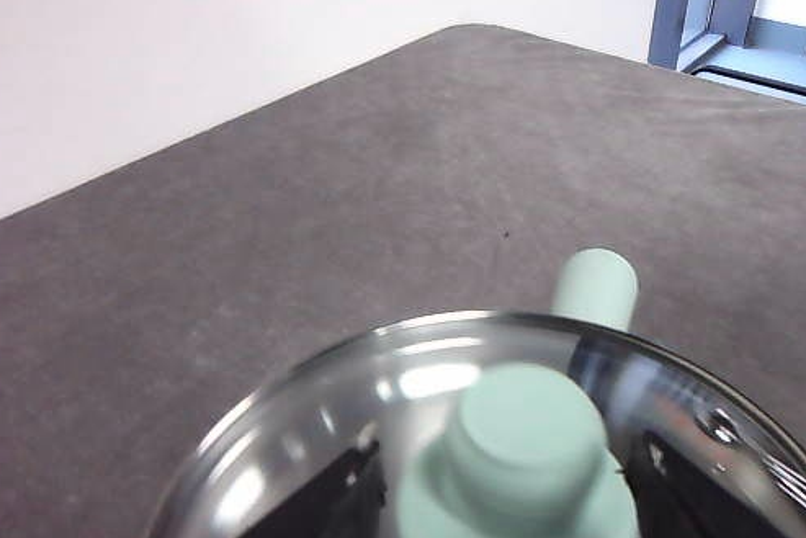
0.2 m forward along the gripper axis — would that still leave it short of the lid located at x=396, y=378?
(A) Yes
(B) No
(B) No
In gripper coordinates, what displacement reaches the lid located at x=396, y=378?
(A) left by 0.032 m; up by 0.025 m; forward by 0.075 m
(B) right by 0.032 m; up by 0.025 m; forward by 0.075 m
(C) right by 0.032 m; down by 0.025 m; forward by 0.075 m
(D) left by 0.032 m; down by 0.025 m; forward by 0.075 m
(D) left by 0.032 m; down by 0.025 m; forward by 0.075 m
